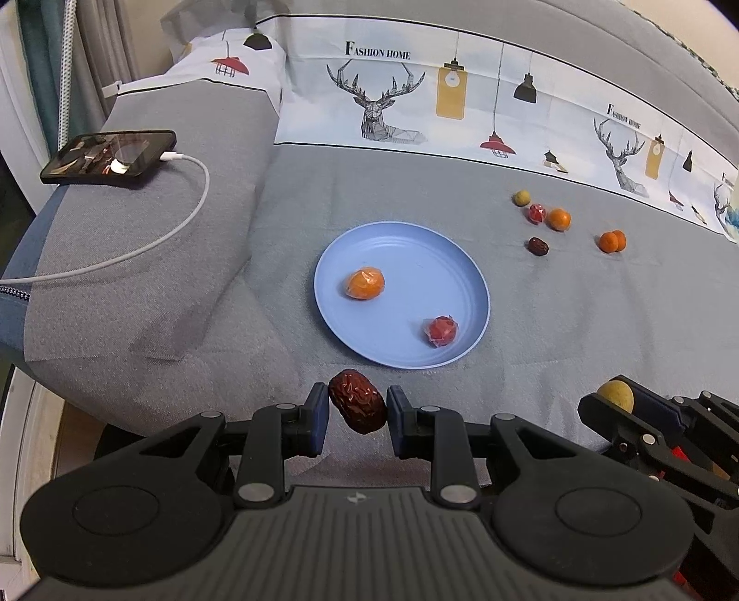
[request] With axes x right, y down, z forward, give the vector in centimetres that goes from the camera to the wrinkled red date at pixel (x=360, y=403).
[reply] 0.0, 3.8, 13.5
